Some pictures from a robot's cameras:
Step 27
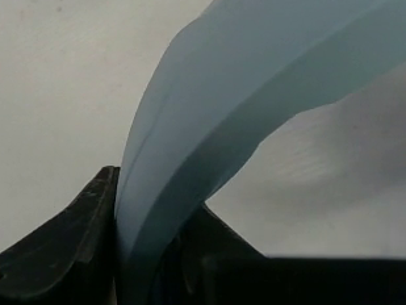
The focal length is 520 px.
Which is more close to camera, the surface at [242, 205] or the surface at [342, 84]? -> the surface at [342, 84]
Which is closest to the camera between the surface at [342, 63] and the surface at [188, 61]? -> the surface at [342, 63]
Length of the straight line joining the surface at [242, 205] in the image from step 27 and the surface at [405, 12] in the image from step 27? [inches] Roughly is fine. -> about 11 inches
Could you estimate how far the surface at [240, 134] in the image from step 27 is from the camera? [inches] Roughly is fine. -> about 3 inches
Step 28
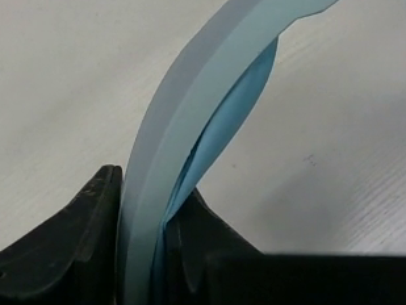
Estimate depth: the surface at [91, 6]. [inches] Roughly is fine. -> about 15 inches
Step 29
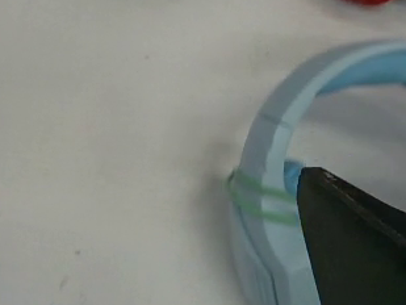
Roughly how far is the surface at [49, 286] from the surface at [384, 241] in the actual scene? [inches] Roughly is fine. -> about 12 inches
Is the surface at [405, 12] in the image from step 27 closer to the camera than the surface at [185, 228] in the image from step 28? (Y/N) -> Y
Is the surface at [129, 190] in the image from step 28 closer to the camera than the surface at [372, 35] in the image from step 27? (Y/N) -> N
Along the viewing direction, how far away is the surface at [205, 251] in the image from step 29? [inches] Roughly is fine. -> about 15 inches
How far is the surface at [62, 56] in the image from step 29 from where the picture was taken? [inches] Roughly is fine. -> about 15 inches
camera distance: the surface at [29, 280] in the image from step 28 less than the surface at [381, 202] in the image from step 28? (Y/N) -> Y
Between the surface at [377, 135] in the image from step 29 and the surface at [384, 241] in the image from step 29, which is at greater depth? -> the surface at [377, 135] in the image from step 29
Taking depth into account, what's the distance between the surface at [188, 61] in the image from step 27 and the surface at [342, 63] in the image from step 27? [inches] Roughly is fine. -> about 1 inch
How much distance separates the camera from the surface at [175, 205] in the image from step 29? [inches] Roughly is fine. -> about 15 inches
